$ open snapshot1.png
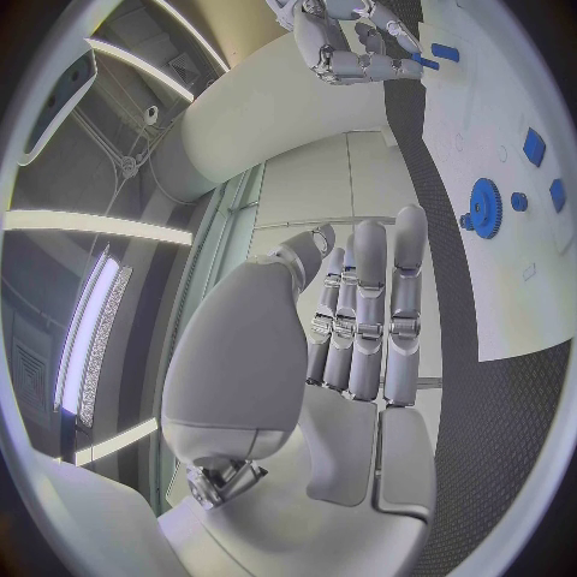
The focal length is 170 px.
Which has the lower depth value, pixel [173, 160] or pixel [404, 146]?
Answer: pixel [404, 146]
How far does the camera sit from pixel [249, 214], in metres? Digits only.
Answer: 1.81
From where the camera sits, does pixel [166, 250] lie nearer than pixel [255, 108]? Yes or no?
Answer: No
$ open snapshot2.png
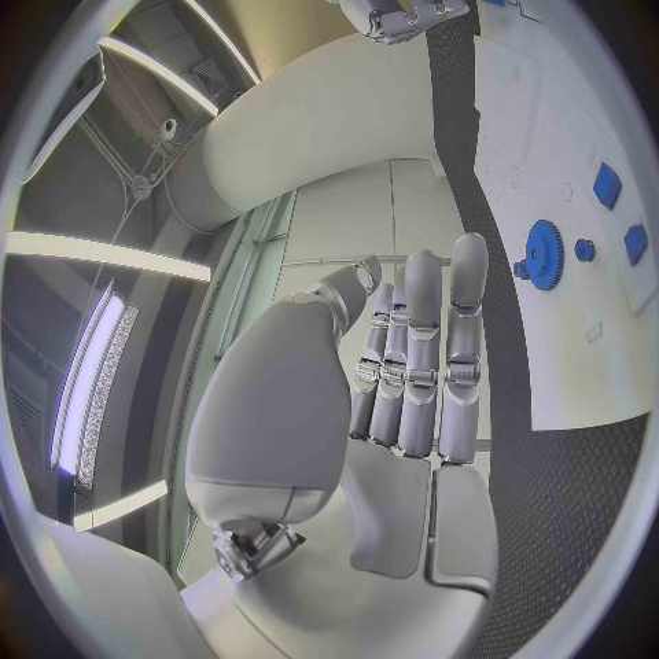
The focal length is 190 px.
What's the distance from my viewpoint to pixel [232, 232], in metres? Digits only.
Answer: 1.61
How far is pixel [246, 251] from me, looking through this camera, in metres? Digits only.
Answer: 1.89
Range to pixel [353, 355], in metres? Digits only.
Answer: 0.96
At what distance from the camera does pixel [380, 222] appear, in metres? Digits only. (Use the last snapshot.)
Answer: 1.20
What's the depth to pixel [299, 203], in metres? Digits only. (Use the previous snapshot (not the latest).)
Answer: 1.28
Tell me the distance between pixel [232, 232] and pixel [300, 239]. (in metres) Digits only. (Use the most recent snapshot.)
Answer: 0.78
